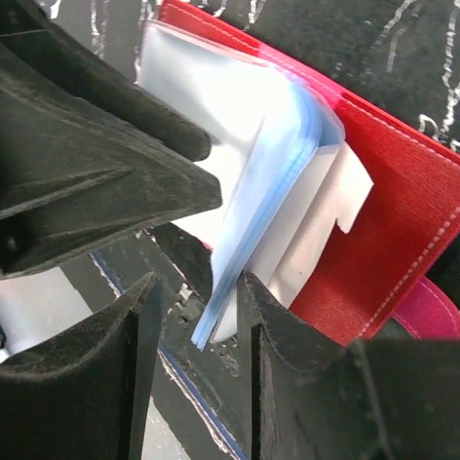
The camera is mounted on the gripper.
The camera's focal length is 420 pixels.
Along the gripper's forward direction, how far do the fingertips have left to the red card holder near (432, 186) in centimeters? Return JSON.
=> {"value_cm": 1.5}
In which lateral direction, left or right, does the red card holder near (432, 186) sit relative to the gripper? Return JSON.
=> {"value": "right"}
